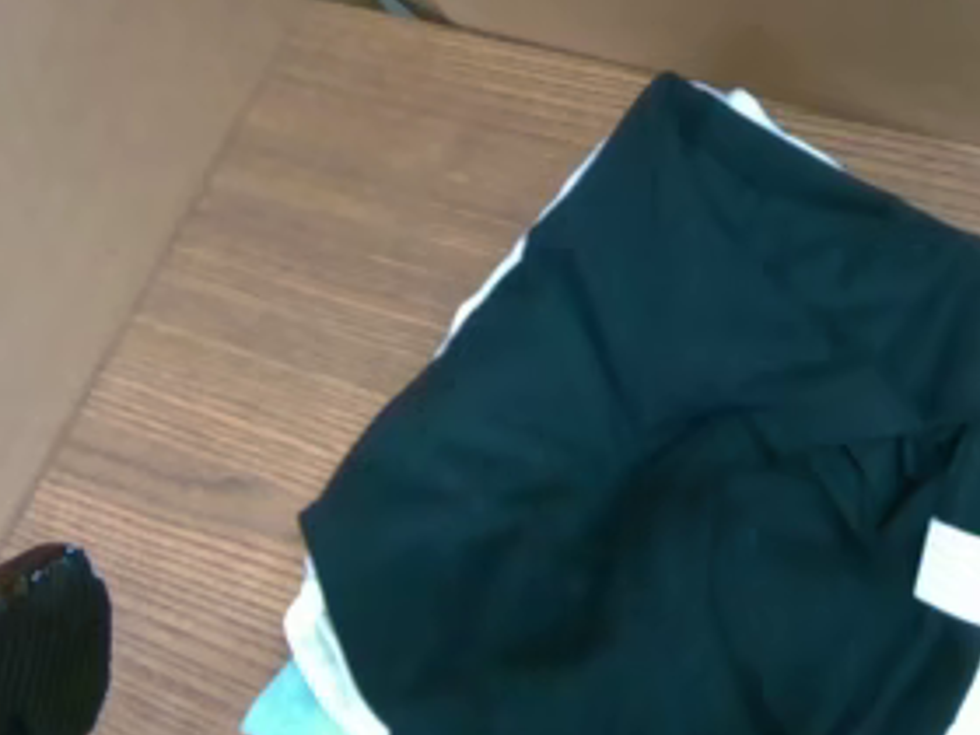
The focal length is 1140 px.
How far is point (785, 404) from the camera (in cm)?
39.5
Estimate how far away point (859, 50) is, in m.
0.49
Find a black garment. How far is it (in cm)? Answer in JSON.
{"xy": [757, 379], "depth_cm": 39.1}
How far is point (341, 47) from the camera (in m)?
0.62
